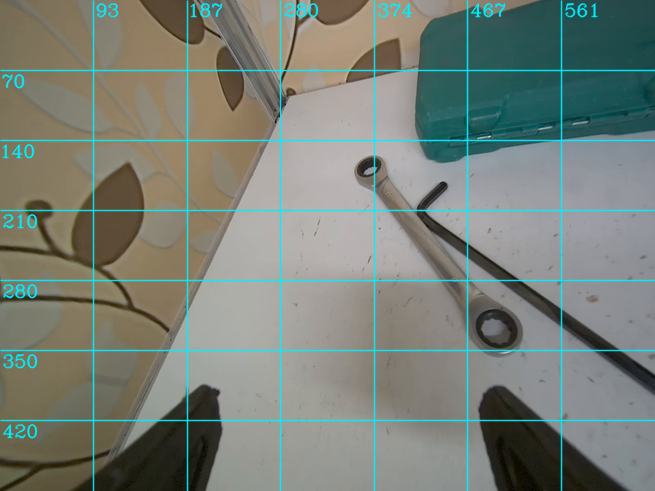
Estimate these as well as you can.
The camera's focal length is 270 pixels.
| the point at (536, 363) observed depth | 17 centimeters. |
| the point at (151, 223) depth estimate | 35 centimeters. |
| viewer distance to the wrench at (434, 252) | 23 centimeters. |
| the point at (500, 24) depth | 27 centimeters. |
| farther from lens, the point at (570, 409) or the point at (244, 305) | The point at (244, 305). |
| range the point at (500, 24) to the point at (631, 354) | 31 centimeters. |
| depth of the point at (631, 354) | 15 centimeters. |
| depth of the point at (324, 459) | 20 centimeters. |
